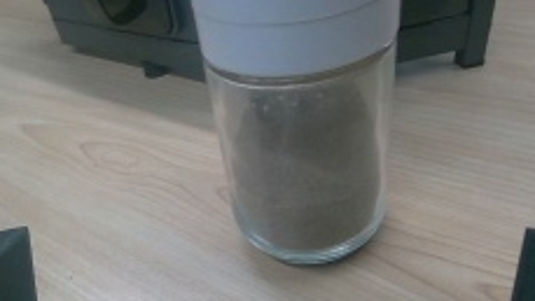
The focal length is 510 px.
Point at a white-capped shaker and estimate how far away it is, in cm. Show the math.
Pixel: (300, 96)
Edges: (211, 99), (388, 99)
Apparent size = 388 - 211 = 177 px
Physical size ≈ 5.6 cm
Distance = focal length × physical size / apparent size = 510 × 5.6 / 177 = 16.1 cm
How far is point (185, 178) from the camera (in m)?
0.257
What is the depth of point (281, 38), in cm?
13.5
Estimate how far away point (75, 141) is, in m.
0.303
